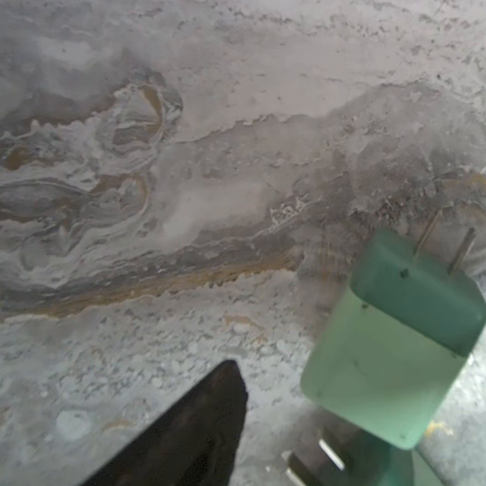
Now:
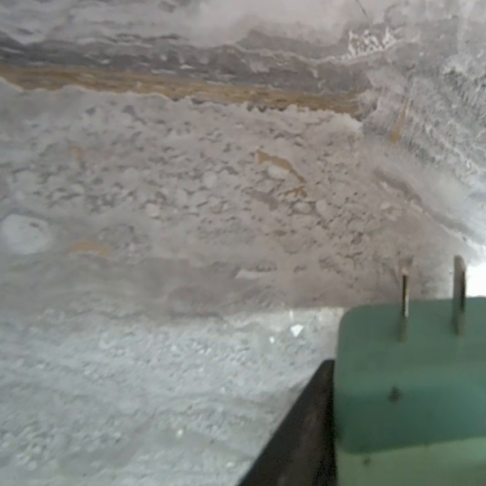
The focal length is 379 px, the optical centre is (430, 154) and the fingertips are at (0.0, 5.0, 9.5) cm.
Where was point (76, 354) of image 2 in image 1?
out of view
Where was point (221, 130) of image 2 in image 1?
[194, 308]
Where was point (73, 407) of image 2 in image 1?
out of view
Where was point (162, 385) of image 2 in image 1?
out of view
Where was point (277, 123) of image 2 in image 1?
[233, 291]
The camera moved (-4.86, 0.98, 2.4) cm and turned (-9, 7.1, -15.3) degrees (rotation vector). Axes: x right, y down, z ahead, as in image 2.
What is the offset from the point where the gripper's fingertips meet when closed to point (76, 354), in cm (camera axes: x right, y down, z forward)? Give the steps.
In image 1: out of view, so can't triangulate
Estimated depth ≈ 10.2 cm
Right of the camera ≈ -9.6 cm
Down from the camera ≈ 5.0 cm
Offset = (right, down, depth) - fingertips = (-9.6, 5.0, 10.2) - (0.0, 5.0, 9.5) = (-9.6, 0.0, 0.7) cm
Is that point where the fingertips would close? no
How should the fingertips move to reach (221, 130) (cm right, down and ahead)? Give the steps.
In image 1: (194, 308)
Lens distortion: small
Without the rotation = (194, 308) rotated by (9, -7.1, 15.3) degrees = (107, 178)
Shift in x = 107 - 221 = -114 px
Pixels from centre = 107 - 430 = -323 px
Depth = (focal length × move right - pixels from centre × move ahead) / shift = (379 × (-4.86) - (-323) × 2.4) / (-114) = (-1841.94 - (-775.2)) / (-114) = -1066.74 / (-114) = 9.4 cm
Right of the camera = (x - centre x) × depth / focal length = (221 - 430) × 9.4 / 379 = -5.2 cm
Down from the camera = (y - centre y) × depth / focal length = (130 - 154) × 9.4 / 379 = -0.6 cm
Offset = (right, down, depth) - fingertips = (-5.2, -0.6, 9.4) - (0.0, 5.0, 9.5) = (-5.2, -5.6, -0.1) cm
Is that point where the fingertips would close? no
